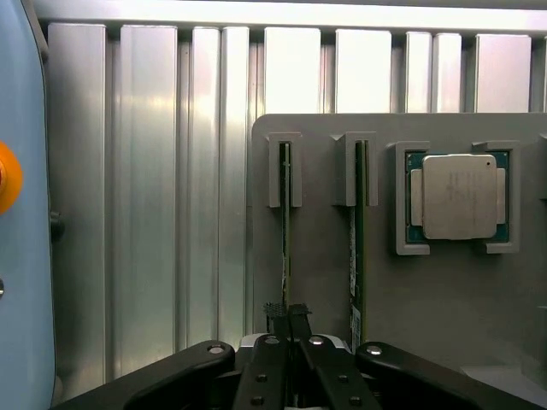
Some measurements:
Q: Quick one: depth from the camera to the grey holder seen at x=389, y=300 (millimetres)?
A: About 184 mm.
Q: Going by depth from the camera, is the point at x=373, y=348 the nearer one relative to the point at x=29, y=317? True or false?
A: True.
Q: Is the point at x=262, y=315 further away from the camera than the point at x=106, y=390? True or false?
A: True.
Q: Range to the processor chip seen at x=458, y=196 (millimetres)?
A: About 169 mm.
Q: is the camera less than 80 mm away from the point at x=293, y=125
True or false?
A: False.
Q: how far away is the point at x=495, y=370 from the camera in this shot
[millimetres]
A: About 185 mm.
